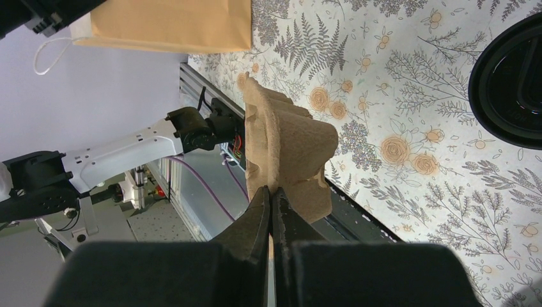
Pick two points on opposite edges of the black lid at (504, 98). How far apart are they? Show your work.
Physical span ≈ 7.6 cm
Endpoints: (504, 31), (504, 141)
Span in pixels = 141 − 31 = 110 px
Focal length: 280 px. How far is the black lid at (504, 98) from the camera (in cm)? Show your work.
Depth = focal length × physical span / span in pixels = 280 × 7.6 / 110 = 19.3 cm
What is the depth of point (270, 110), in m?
0.14
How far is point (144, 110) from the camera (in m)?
0.82
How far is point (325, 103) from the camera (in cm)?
44.8
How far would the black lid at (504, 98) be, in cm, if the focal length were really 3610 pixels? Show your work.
Depth = focal length × physical span / span in pixels = 3610 × 7.6 / 110 = 249.4 cm
